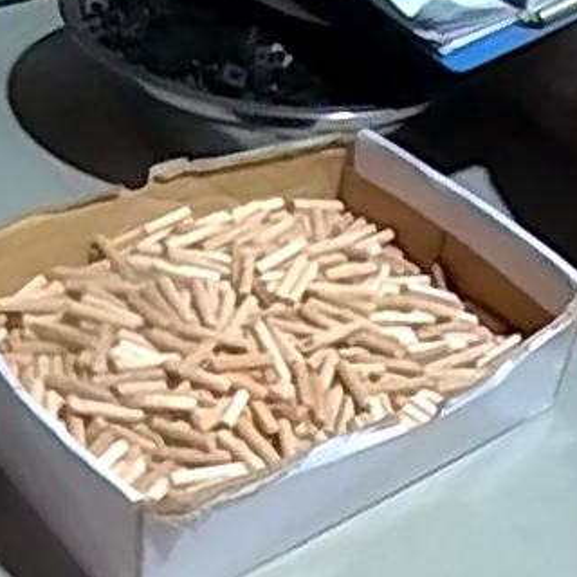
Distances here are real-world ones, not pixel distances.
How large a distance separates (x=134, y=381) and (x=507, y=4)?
273 millimetres

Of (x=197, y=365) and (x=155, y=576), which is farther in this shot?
(x=197, y=365)

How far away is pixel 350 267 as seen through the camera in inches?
21.88

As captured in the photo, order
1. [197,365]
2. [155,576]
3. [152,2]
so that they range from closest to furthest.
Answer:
1. [155,576]
2. [197,365]
3. [152,2]

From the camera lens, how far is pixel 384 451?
43.0 centimetres

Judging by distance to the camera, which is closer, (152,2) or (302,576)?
(302,576)

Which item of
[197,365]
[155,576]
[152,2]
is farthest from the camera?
[152,2]

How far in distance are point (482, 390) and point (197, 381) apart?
11.4 centimetres

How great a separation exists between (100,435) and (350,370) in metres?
0.111

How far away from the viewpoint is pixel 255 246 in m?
0.552

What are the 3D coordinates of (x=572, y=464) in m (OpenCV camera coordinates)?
(0.122, 0.076, 0.506)

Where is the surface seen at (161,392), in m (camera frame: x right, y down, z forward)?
(-0.051, 0.042, 0.471)

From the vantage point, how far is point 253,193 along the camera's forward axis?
584 millimetres

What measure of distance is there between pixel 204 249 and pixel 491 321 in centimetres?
13.8

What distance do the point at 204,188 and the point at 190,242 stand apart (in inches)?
1.44

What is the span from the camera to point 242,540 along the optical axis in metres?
0.420

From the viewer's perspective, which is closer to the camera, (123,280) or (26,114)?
(123,280)

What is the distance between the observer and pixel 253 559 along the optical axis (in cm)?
43.4

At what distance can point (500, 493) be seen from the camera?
485 mm

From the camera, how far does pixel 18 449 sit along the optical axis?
17.57 inches

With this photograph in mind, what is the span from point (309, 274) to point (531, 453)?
5.00 inches

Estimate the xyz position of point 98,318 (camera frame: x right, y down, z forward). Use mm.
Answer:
(-81, 13, 499)

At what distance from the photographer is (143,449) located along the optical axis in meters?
0.455
